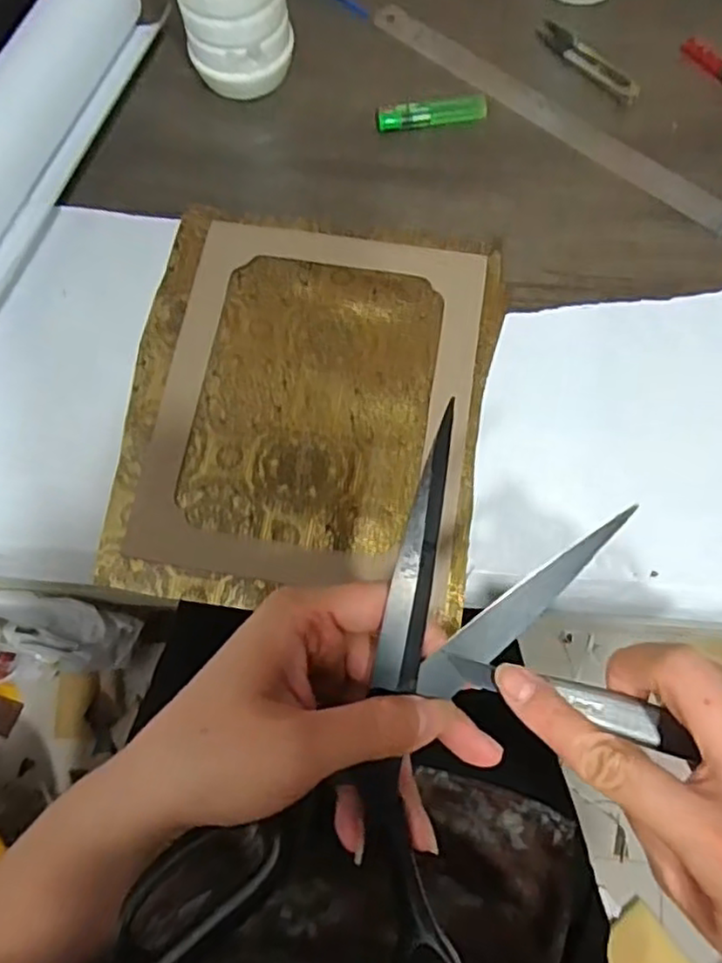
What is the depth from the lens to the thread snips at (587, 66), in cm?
52.5
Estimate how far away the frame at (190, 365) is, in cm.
44.5
